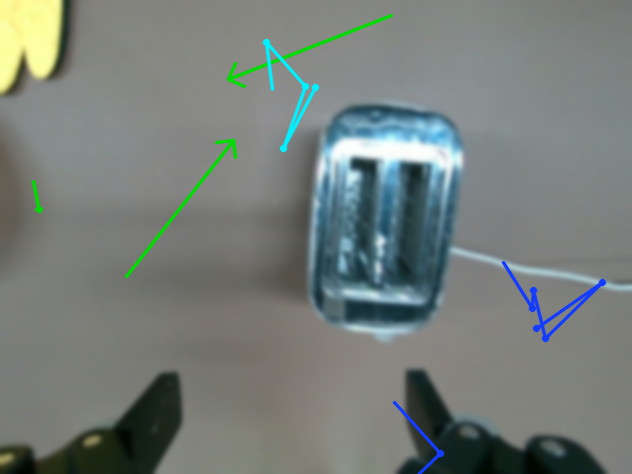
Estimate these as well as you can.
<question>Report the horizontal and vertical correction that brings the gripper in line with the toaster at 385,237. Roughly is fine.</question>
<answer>Right by 8 cm and up by 3 cm.</answer>
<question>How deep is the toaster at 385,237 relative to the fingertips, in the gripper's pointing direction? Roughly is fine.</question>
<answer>25 cm.</answer>
